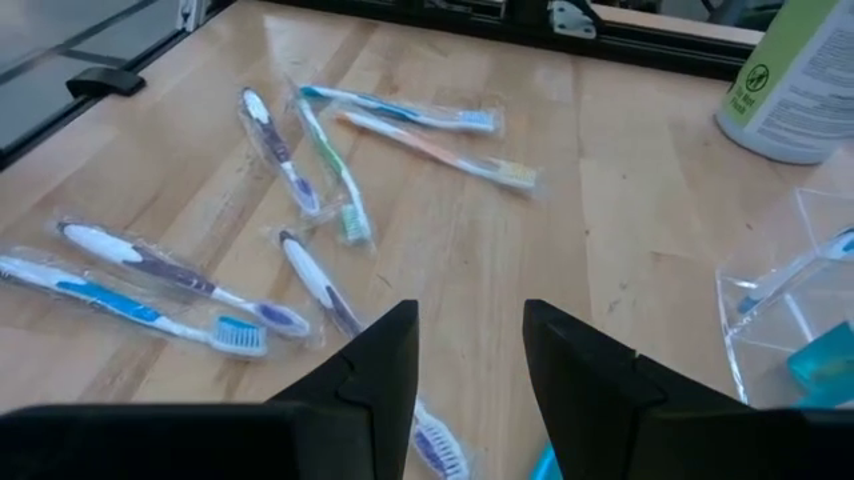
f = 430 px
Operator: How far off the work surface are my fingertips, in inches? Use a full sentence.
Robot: To bring its tips level with the work surface, the hand must descend 5.1 inches.
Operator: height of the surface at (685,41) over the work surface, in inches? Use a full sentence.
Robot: Measured up from the work surface, the surface at (685,41) is at 0.8 inches.
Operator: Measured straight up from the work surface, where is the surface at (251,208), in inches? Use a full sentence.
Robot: The surface at (251,208) is 0.0 inches above the work surface.
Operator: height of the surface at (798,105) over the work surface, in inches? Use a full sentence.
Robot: Measured up from the work surface, the surface at (798,105) is at 2.2 inches.
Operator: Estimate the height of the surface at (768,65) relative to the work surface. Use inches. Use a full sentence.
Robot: The surface at (768,65) is 2.8 inches above the work surface.
